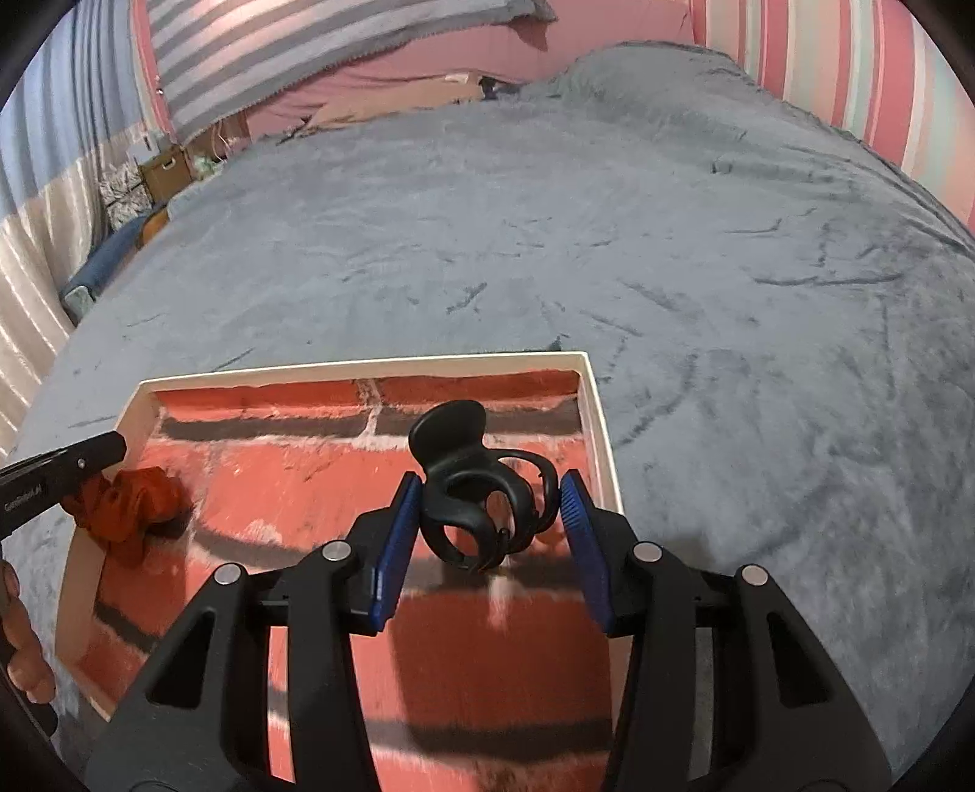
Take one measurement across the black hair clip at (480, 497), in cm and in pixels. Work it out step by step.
Actual span ≈ 5.0 cm
Opposite edges: (408, 437), (531, 540)
Apparent span = sqrt((531 - 408)^2 + (540 - 437)^2) = 160 px
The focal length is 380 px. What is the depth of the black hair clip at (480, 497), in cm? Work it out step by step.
Depth = focal length * actual span / apparent span = 380 * 5.0 / 160 = 11.9 cm
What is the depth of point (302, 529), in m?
0.165
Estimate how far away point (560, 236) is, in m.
0.322
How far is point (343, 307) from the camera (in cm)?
27.8
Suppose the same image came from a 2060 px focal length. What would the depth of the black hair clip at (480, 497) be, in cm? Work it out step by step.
Depth = focal length * actual span / apparent span = 2060 * 5.0 / 160 = 64.4 cm
